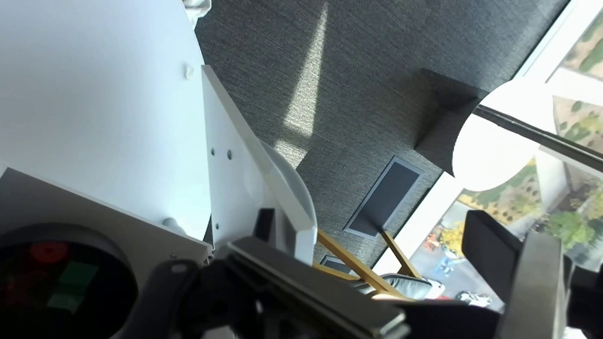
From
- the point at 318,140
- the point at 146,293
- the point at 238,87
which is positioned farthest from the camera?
the point at 318,140

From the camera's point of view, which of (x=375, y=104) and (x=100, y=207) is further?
(x=375, y=104)

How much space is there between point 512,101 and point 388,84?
508 millimetres

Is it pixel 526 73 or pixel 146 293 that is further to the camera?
pixel 526 73

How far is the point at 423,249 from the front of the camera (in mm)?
2017

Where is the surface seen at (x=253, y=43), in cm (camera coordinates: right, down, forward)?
(-15.7, -41.2, 116.0)

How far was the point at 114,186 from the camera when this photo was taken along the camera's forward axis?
467mm

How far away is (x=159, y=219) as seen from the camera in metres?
0.516

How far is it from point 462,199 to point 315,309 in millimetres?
2038

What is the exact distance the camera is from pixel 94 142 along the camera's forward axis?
0.433 meters

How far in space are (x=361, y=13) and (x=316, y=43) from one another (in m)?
0.190

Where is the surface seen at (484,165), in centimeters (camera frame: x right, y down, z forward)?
(75.8, -1.8, 146.4)

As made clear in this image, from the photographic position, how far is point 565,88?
169.3 cm

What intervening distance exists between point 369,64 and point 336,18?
8.81 inches

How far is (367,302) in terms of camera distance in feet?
0.265

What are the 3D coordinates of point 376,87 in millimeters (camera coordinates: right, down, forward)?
(296, -328, 1409)

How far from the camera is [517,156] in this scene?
1.494 meters

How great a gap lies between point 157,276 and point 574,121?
206.3 centimetres

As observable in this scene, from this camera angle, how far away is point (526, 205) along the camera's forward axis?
1.864 meters

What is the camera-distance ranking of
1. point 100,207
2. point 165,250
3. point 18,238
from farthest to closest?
point 165,250
point 100,207
point 18,238

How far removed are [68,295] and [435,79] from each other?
1.403 meters

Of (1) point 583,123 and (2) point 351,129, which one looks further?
(1) point 583,123

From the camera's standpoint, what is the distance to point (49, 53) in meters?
0.378
